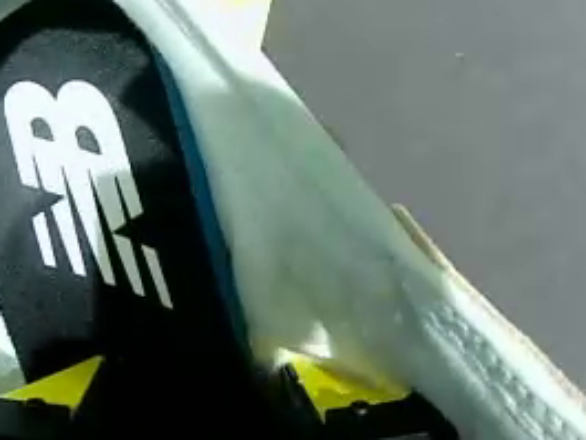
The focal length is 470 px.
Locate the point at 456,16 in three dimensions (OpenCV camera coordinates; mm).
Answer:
(67, -78, 164)

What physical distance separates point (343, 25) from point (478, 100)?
5.8 centimetres

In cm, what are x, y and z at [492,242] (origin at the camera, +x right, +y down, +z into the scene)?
(7.3, 0.9, 16.0)

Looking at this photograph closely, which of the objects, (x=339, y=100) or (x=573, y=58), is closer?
(x=339, y=100)

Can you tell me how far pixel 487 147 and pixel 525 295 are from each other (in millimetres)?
57

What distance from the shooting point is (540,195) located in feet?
0.547

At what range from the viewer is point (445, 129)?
15.9cm

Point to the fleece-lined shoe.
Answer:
(390, 286)

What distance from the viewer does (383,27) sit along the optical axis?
15.7 centimetres

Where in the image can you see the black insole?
(91, 220)

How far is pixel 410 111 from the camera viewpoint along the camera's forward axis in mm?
157

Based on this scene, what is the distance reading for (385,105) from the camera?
15.5 cm

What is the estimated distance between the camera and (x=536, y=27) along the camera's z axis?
0.569 ft

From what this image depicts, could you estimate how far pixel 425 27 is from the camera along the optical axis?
16.1 cm

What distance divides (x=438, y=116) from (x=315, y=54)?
49mm

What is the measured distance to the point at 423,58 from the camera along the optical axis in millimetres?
159

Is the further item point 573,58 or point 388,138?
point 573,58
